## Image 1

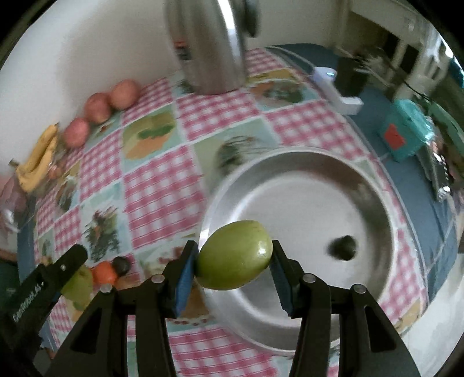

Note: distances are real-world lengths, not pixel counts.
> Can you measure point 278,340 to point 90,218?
33.4 cm.
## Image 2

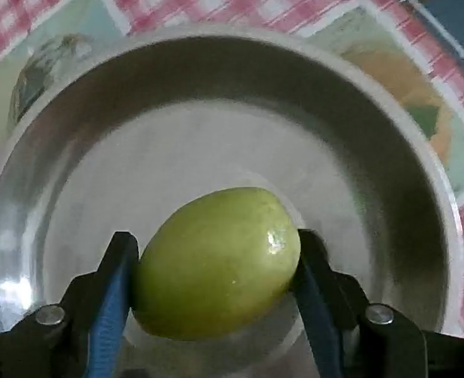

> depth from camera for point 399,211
16.3 cm.
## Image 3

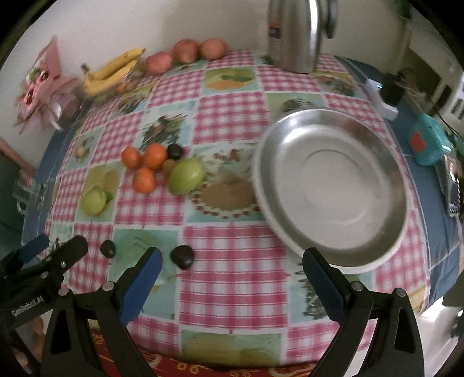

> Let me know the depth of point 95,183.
27.0 cm.
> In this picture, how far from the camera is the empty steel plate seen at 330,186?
21.3 cm.
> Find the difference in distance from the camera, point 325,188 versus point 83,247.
9.9 cm.
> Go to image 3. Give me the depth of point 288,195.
21.5 cm.
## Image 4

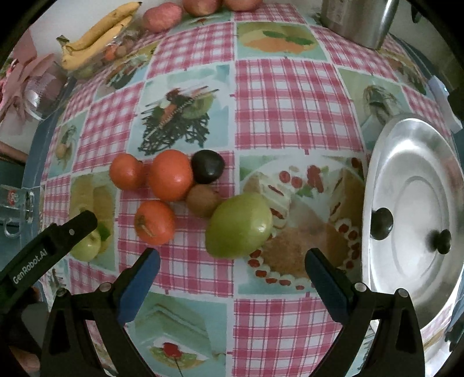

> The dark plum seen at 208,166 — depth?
13.2 cm.
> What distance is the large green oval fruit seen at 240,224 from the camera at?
10.7 cm.
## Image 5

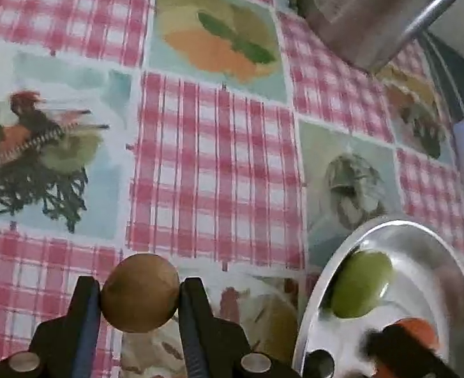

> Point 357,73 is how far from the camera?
38.1 cm.
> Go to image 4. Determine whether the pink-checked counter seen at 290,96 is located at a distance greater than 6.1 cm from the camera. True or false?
True.
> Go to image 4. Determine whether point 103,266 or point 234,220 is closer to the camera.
Point 234,220.
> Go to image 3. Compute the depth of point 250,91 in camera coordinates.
29.5 cm.
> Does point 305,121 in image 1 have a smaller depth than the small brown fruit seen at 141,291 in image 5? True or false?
False.
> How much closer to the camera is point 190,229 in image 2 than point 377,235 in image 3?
7.4 cm.
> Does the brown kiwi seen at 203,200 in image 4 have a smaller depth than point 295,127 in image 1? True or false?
True.
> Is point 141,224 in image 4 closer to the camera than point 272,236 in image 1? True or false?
True.
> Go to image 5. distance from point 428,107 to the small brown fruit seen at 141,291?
43.9 cm.
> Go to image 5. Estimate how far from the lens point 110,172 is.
22.0 cm.
